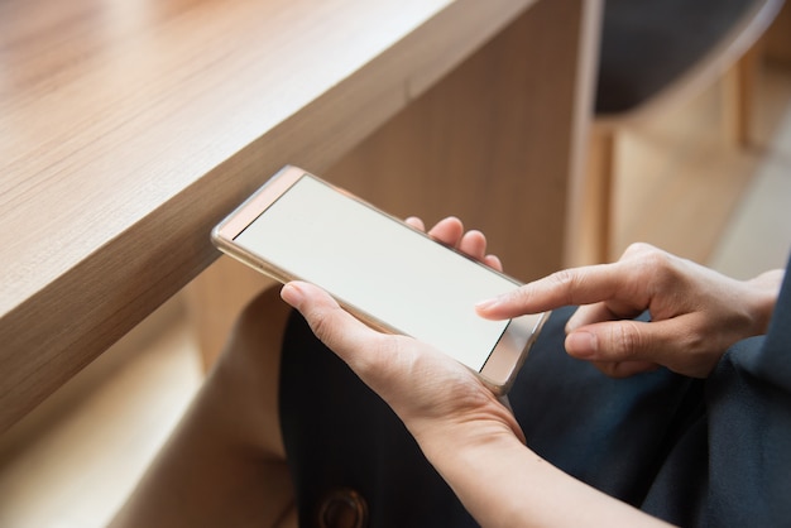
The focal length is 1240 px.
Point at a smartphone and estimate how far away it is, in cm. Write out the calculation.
Location: (378, 272)
Opposite edges: (244, 204), (527, 348)
Size in pixels = sqrt((527 - 244)^2 + (348 - 204)^2) = 318 px
True size: about 14.0 cm
Distance from the camera = focal length * true size / size in pixels = 1240 * 14.0 / 318 = 54.6 cm
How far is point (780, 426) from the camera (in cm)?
47.4
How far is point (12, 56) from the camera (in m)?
0.570
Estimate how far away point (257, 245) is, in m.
0.525
